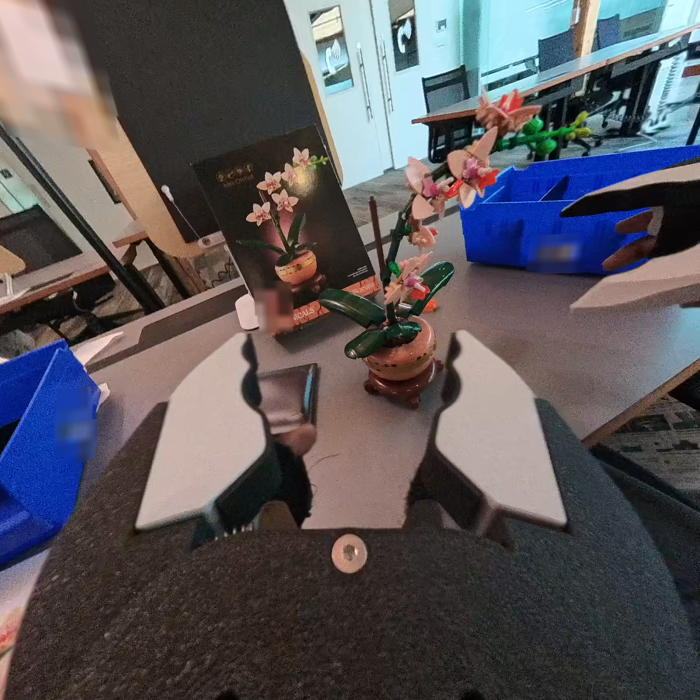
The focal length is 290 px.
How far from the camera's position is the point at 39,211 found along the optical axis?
6.987ft

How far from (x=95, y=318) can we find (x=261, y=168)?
2155 mm

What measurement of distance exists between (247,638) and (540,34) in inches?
270.95

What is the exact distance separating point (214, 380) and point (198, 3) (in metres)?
0.596

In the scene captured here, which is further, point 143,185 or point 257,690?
point 143,185

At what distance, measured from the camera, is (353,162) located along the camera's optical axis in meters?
4.627

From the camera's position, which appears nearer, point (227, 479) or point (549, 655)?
point (549, 655)

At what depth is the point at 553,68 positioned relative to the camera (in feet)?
8.881

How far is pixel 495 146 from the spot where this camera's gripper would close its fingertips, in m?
0.189

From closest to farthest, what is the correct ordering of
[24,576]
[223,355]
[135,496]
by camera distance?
[135,496] < [223,355] < [24,576]

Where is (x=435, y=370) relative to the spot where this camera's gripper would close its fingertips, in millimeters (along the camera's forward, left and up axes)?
(182, -95, -32)

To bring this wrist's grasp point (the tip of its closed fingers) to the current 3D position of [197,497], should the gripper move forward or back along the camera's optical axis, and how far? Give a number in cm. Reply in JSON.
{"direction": "back", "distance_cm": 8.1}

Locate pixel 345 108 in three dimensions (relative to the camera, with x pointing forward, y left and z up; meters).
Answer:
(4.246, 0.071, 3.487)

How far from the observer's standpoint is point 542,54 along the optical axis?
278.3cm

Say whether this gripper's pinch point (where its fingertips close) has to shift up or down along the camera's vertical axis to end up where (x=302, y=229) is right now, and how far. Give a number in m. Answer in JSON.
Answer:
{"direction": "up", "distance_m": 0.172}

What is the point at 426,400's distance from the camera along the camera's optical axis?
32.5cm

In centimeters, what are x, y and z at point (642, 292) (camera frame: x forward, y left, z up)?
(15.8, -15.7, 3.1)

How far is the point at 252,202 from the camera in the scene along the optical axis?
423mm

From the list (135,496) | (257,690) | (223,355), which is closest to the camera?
(257,690)

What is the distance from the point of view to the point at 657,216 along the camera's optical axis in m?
0.213

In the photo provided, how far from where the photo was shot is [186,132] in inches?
17.22

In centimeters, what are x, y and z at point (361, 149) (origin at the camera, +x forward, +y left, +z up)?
(459.2, -18.0, 313.8)

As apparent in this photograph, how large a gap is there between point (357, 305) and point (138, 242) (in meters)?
1.984

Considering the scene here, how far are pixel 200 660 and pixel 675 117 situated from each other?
17.347 feet

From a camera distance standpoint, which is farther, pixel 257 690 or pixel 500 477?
pixel 500 477

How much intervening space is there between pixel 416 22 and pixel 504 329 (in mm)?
5920

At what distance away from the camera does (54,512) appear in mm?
299
